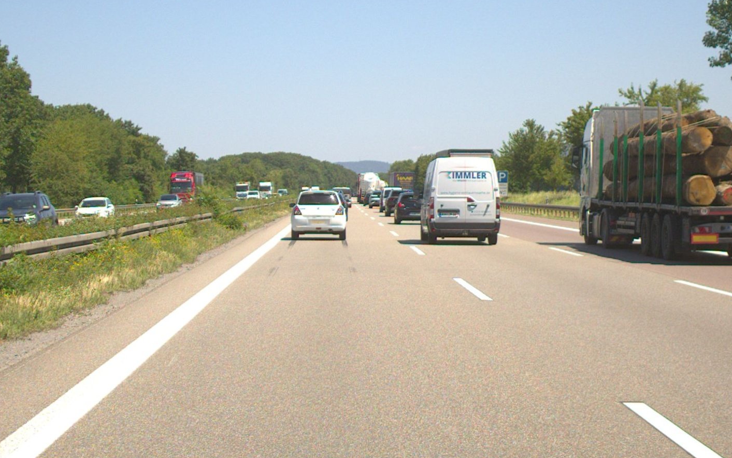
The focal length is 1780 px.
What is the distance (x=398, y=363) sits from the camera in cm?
1557

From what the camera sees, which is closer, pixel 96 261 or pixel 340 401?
pixel 340 401

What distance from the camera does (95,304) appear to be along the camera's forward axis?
23.0 metres

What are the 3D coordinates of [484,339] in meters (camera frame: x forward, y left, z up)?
(17.99, -1.20, -1.11)

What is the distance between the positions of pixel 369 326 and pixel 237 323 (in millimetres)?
1573

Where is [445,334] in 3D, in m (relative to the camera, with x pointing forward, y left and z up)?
(18.74, -0.84, -1.10)

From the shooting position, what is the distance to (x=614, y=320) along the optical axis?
68.3 ft

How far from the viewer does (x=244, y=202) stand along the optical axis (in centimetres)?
7187

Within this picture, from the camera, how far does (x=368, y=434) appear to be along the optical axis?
36.7ft

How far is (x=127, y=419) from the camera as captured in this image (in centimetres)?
1173

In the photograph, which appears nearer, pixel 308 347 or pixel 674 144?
pixel 308 347

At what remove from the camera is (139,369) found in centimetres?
1495

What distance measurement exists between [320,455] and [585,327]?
10099 millimetres

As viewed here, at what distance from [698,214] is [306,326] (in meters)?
20.4

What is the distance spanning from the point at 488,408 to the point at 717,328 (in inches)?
315

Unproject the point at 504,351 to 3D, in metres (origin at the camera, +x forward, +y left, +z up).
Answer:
(16.61, -1.29, -1.14)

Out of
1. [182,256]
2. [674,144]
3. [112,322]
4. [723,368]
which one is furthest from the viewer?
[674,144]

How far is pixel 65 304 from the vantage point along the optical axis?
21425 mm

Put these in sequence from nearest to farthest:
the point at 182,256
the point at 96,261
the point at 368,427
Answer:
the point at 368,427, the point at 96,261, the point at 182,256

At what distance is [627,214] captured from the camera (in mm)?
46871

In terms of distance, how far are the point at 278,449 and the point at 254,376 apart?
4.03 metres

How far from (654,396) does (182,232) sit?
1235 inches

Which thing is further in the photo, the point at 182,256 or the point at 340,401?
the point at 182,256
